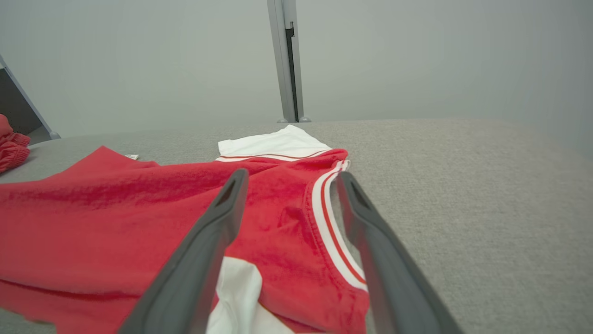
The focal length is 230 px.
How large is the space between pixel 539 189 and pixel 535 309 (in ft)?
0.449

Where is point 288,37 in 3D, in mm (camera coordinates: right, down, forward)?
(-17, -327, 585)

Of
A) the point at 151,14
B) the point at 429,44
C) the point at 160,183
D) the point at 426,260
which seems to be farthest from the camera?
the point at 151,14

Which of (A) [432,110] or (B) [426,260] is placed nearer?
(B) [426,260]

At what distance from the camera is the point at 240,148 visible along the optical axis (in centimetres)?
31.3

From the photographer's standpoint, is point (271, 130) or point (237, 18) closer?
point (271, 130)

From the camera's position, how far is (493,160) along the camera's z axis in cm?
25.6

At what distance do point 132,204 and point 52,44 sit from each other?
2.805 ft

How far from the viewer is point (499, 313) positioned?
0.134 meters

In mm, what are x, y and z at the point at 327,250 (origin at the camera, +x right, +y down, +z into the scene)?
(24, 64, 170)

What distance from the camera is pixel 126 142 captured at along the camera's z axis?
0.402m

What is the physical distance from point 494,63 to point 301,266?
27.28 inches

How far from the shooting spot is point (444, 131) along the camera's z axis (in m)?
0.329

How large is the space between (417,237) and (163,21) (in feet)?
2.461

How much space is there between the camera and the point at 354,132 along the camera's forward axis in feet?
1.144

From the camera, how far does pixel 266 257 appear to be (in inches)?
6.79

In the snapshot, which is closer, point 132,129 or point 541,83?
point 541,83

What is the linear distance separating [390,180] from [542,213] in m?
0.131

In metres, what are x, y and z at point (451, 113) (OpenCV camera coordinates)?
(0.433, -0.141, 0.623)

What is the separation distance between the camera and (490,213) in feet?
0.642

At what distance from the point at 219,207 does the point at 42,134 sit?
130.5cm

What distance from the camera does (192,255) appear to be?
64mm

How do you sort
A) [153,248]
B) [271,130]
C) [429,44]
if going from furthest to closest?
[429,44] > [271,130] > [153,248]
